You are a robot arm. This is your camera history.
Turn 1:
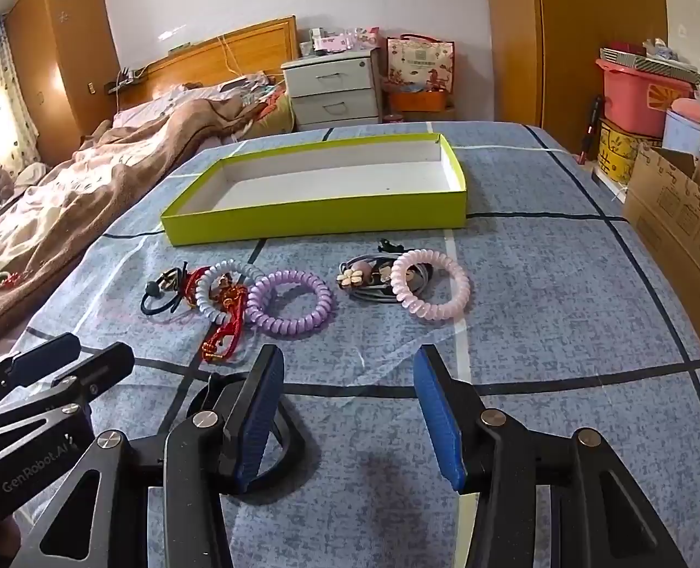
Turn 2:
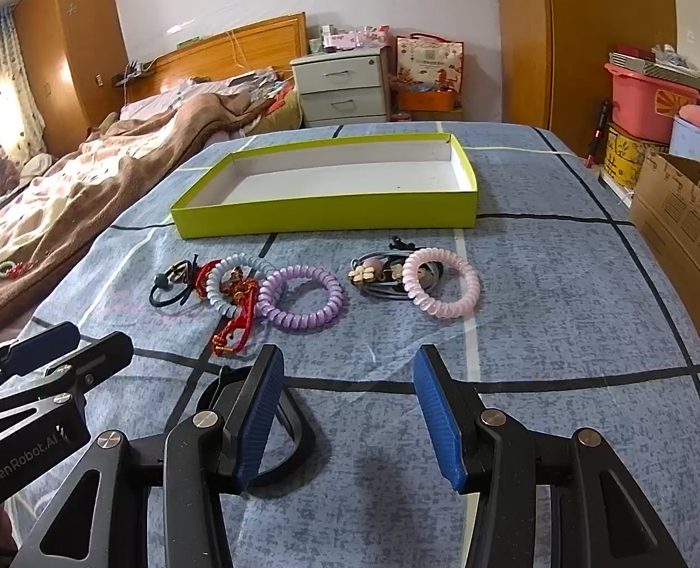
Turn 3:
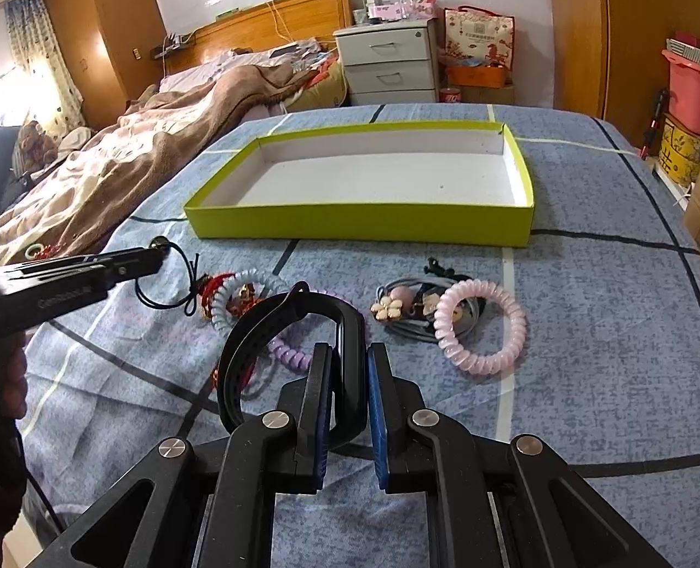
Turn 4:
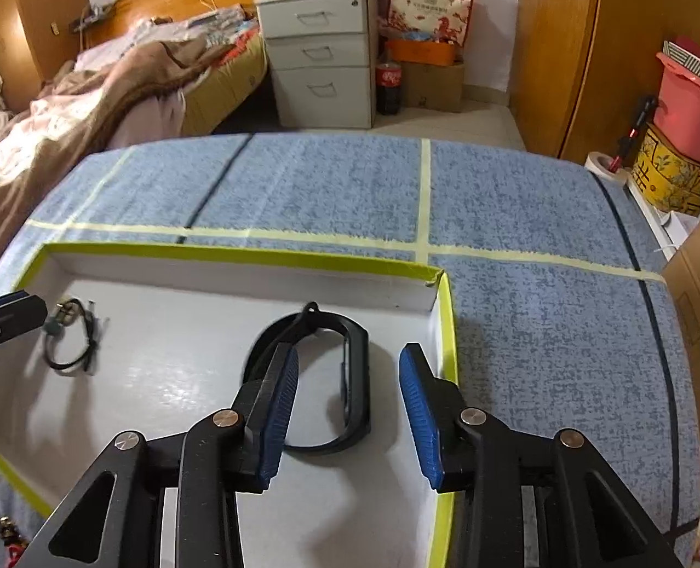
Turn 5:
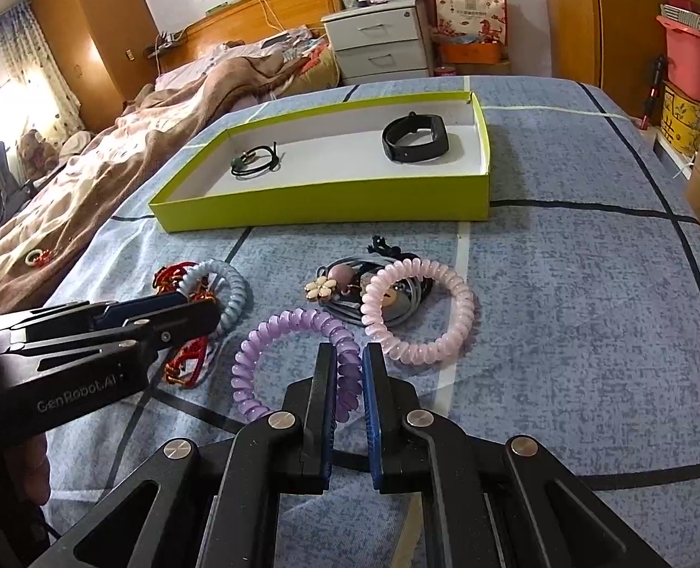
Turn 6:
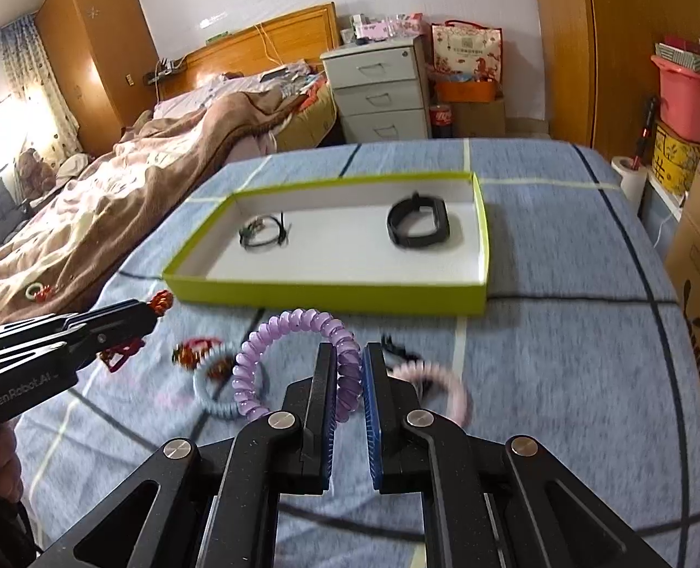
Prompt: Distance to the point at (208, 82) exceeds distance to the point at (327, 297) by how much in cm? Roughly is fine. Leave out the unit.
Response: 144

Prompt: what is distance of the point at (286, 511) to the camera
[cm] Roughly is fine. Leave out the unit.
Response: 15

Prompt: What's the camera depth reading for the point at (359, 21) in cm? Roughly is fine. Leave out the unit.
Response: 134

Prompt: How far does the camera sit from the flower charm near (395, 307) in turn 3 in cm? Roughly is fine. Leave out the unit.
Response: 18

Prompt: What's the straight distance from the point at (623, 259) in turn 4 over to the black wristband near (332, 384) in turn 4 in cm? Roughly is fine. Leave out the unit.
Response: 20

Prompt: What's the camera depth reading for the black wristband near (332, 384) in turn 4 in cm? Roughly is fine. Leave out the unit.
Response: 14

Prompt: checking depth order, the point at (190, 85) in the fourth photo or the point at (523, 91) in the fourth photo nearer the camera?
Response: point at (190, 85) in the fourth photo

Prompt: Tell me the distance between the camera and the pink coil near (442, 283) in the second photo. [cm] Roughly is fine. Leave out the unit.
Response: 22

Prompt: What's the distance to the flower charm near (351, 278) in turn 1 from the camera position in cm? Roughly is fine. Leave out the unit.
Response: 21

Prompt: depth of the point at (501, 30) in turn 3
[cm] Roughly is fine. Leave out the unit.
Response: 110

